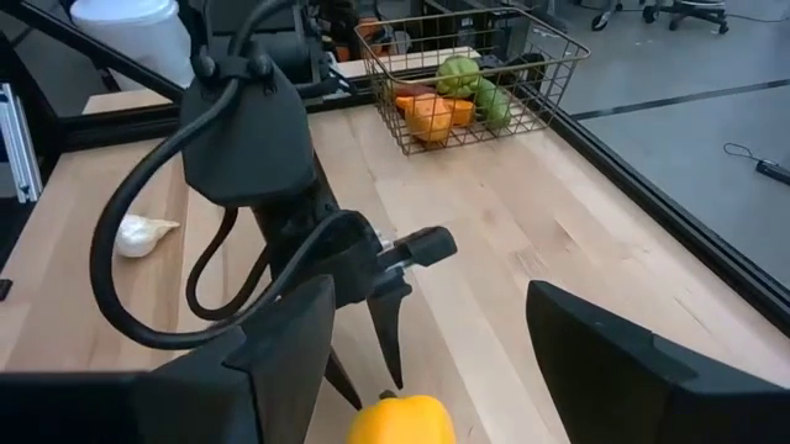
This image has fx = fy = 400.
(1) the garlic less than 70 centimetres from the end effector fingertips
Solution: yes
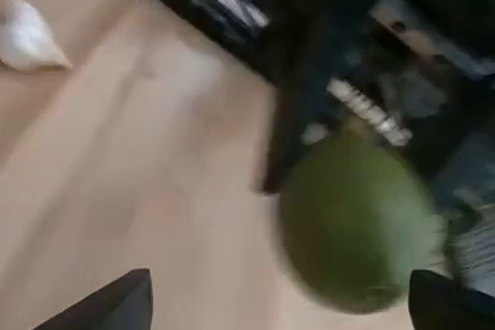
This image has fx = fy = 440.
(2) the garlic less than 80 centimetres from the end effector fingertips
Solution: yes
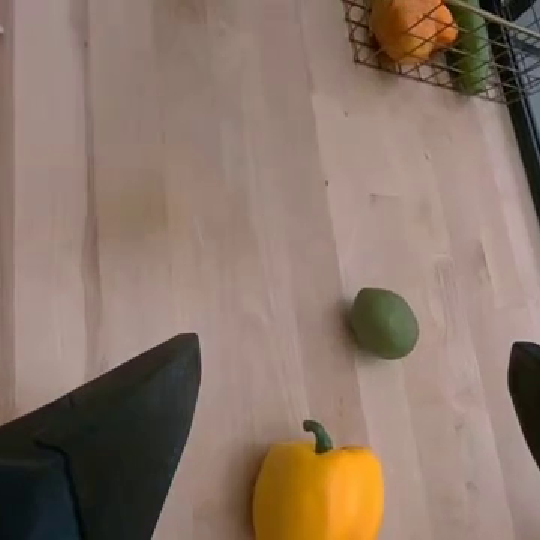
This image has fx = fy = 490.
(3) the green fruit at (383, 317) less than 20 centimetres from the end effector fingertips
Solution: no
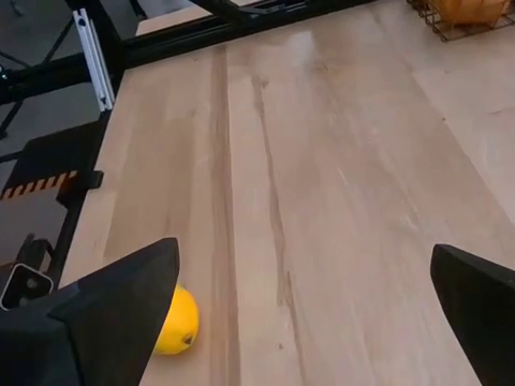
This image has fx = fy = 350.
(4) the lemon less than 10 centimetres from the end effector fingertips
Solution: no
